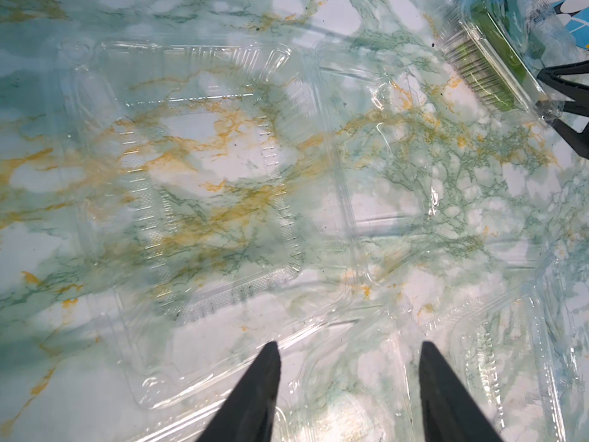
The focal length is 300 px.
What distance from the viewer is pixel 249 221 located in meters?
0.235

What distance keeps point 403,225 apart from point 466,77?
0.669 feet

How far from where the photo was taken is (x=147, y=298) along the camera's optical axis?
0.695 feet

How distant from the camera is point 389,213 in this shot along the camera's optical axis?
280 millimetres

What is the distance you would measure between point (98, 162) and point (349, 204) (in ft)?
0.591

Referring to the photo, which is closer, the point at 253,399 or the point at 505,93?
the point at 253,399

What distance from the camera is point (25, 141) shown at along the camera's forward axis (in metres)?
0.194

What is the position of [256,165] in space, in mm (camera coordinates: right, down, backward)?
(-27, -42, -238)

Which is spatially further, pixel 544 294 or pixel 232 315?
pixel 544 294

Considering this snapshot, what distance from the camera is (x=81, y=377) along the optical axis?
0.656 feet

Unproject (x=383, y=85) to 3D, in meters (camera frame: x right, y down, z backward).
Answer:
(0.090, -0.129, -0.286)

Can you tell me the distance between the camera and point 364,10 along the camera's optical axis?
0.283m

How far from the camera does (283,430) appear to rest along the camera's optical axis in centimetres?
23.7

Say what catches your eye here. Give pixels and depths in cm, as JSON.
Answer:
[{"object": "full container", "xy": [501, 15], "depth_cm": 30.1}, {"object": "empty containers", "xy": [196, 176], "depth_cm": 22.4}]

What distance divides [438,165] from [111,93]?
29.1 centimetres

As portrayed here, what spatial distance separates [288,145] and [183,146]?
0.077 metres

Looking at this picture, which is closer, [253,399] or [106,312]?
[253,399]

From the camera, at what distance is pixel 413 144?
0.971 feet
